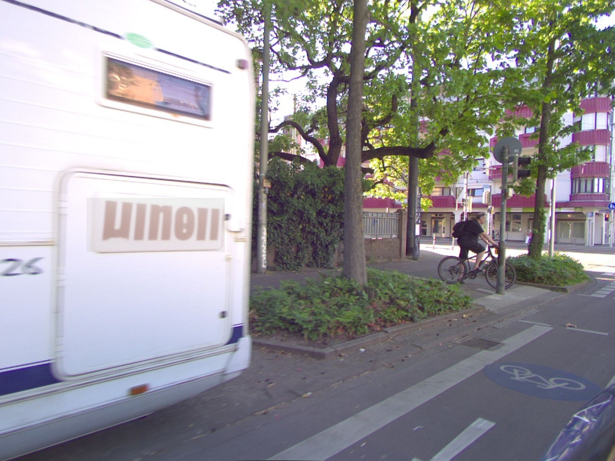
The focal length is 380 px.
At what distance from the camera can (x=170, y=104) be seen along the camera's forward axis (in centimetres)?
239

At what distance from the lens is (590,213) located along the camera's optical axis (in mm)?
36181

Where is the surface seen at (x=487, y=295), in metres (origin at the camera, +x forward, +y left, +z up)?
(8.46, -3.81, -1.32)

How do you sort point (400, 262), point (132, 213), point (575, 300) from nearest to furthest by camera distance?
point (132, 213) < point (575, 300) < point (400, 262)

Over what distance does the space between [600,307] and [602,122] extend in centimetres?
3572

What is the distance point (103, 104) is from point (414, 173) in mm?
15712

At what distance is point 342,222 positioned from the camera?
12010mm

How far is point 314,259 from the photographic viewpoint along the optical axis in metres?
11.3

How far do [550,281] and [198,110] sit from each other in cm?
1080

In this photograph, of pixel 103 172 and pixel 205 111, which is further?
pixel 205 111

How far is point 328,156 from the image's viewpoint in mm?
52321

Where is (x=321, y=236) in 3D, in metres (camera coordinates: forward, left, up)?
(11.17, -0.39, -0.16)

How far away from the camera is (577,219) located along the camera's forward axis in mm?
40088

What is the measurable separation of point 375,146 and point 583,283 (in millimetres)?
7722

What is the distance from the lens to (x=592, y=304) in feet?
26.6

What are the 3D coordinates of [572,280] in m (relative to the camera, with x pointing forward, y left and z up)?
(10.62, -6.96, -1.26)

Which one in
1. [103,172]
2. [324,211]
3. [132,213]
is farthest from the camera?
[324,211]

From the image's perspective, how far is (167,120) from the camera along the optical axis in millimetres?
2330

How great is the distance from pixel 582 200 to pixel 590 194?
86cm

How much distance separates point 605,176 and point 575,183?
214cm

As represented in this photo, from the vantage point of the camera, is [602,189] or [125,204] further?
[602,189]

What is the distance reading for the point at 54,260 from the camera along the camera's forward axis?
75.5 inches

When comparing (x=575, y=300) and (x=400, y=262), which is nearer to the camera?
(x=575, y=300)
